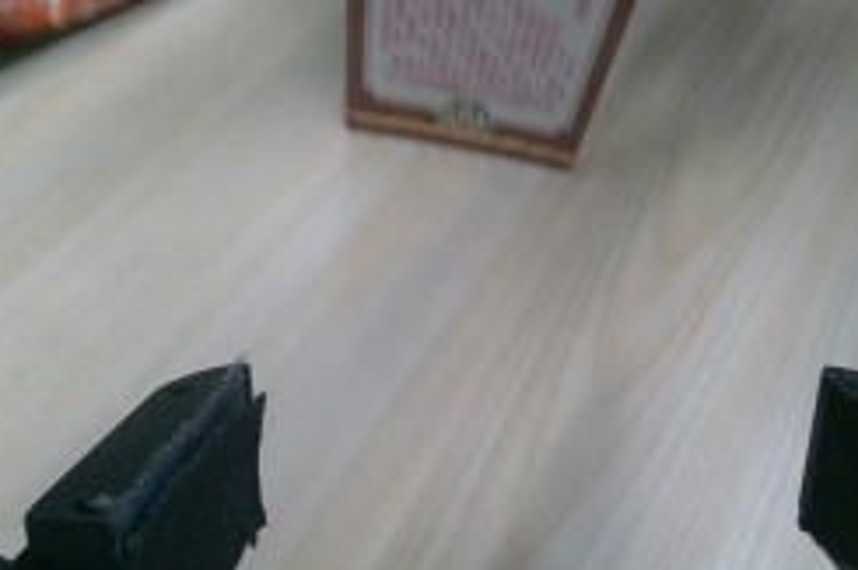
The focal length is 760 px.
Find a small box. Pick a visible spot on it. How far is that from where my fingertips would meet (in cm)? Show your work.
Where the fingertips would meet: pixel (530, 414), depth ≈ 11.4 cm
Small box: pixel (485, 22), depth ≈ 16.8 cm
Ahead = object depth − fingertip depth = 16.8 − 11.4 = 5.4 cm
Right of the fingertips ≈ -0.5 cm
Down from the fingertips ≈ -8.3 cm
Total distance = √(ahead² + right² + down²) = √(5.4² + (-0.5)² + (-8.3)²) = 9.9 cm
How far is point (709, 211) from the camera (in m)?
0.197
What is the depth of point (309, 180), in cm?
18.3
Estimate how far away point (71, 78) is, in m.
0.188
